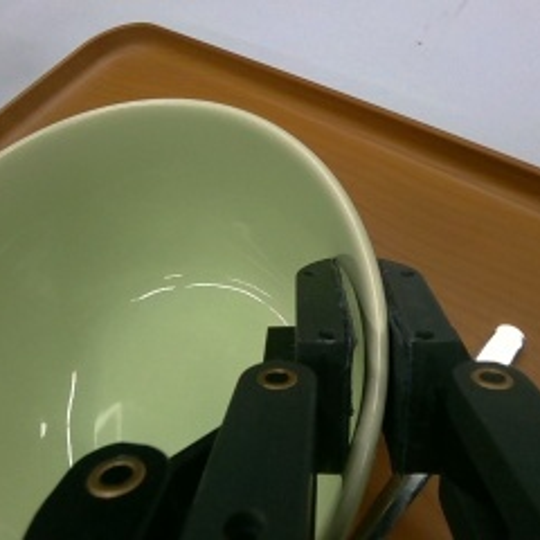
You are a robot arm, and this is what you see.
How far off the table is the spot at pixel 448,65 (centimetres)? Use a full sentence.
The spot at pixel 448,65 is 0.0 centimeters above the table.
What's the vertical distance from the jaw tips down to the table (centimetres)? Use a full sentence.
The fingertips are 5.6 centimeters off the table.
